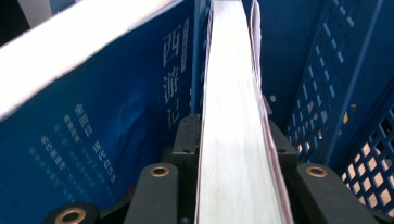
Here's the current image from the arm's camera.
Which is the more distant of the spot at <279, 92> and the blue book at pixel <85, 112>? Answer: the spot at <279, 92>
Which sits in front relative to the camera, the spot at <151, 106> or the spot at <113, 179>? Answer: The spot at <113, 179> is nearer the lens.
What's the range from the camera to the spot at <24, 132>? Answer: Looks like 3.1 in.
